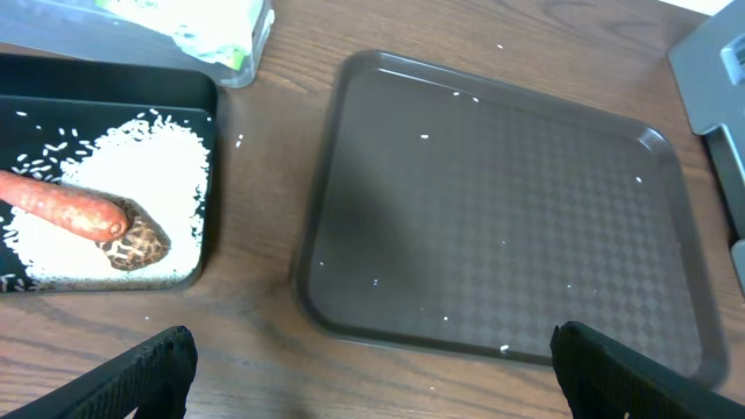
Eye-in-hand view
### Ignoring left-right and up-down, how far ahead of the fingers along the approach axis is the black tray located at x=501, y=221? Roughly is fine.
The black tray located at x=501, y=221: 26 cm.

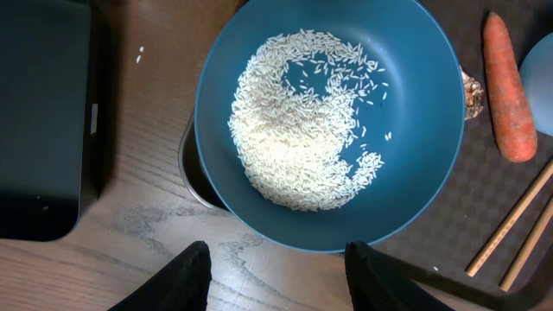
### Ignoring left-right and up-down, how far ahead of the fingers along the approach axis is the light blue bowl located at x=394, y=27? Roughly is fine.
The light blue bowl located at x=394, y=27: 17 cm.

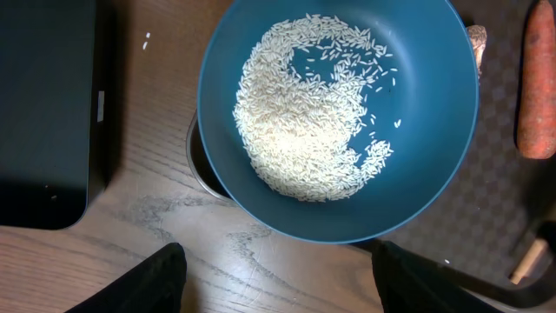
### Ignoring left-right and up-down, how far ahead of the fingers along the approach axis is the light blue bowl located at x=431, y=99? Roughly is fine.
The light blue bowl located at x=431, y=99: 16 cm.

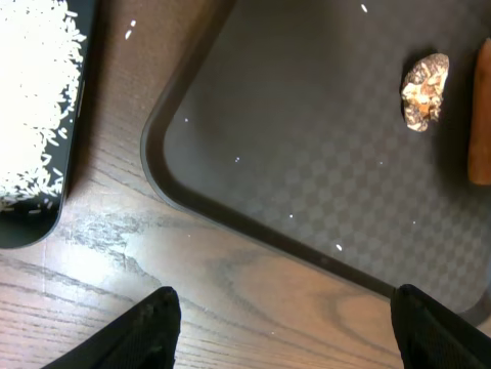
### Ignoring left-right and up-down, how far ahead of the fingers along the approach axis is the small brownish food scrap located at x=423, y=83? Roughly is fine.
The small brownish food scrap located at x=423, y=83: 22 cm.

